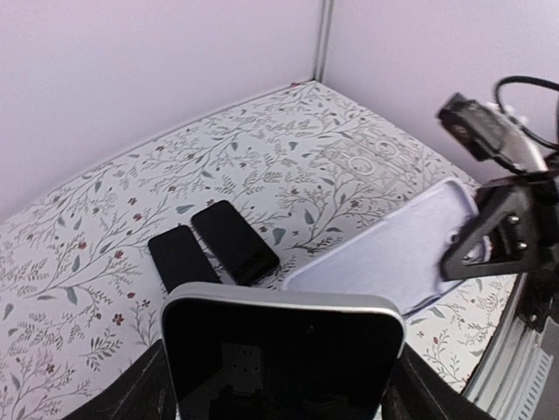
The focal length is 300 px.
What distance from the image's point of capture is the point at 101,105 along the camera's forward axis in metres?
0.480

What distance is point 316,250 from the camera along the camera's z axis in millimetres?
436

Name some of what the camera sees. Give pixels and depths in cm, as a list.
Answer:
- phone (284,359): 7.6 cm

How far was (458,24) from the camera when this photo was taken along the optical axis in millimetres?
473

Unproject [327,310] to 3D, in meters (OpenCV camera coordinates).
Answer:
(0.013, 0.026, 0.072)

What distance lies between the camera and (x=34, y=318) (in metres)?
0.316

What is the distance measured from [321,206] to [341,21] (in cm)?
55.1

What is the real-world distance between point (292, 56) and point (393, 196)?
48.4 cm

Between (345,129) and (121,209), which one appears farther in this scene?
(345,129)

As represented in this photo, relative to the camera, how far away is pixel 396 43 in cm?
61.6

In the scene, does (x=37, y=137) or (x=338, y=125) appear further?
(x=338, y=125)

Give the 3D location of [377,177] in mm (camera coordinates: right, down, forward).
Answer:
(194, -56, 551)

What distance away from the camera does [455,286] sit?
18.4cm

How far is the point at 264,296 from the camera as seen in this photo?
0.245 ft

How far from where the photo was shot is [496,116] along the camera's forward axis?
171mm

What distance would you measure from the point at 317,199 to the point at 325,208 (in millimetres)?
23

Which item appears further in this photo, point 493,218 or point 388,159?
point 388,159

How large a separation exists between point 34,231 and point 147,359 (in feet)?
1.716
